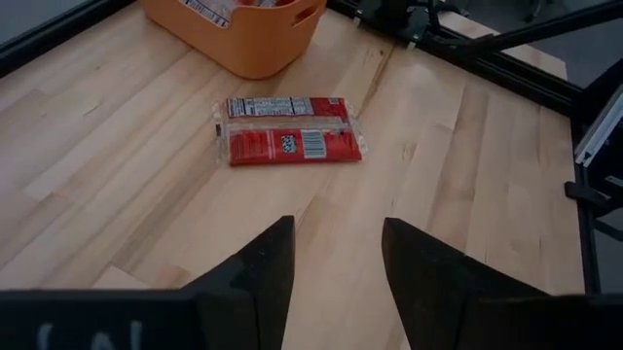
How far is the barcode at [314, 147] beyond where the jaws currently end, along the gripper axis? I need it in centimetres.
~27.9 centimetres.
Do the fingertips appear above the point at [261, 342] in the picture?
Yes.
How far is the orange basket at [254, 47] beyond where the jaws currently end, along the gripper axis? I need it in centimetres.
~32.0 centimetres.
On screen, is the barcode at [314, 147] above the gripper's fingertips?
Yes.
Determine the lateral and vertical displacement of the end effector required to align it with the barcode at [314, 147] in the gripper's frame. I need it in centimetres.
Left: 0.9 centimetres / down: 4.1 centimetres.
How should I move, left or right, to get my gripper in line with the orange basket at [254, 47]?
Left.
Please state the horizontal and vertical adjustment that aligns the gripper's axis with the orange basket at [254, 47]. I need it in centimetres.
Left: 8.4 centimetres / up: 7.5 centimetres.
